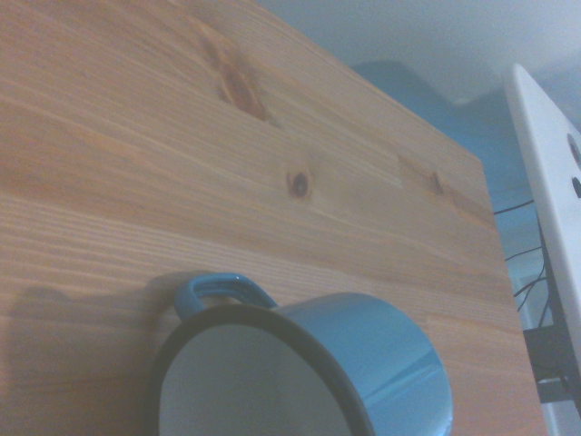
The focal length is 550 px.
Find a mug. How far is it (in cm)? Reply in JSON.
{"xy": [336, 363], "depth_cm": 15.7}
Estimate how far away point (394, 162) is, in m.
0.417
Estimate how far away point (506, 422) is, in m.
0.416
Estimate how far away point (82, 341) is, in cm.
18.9
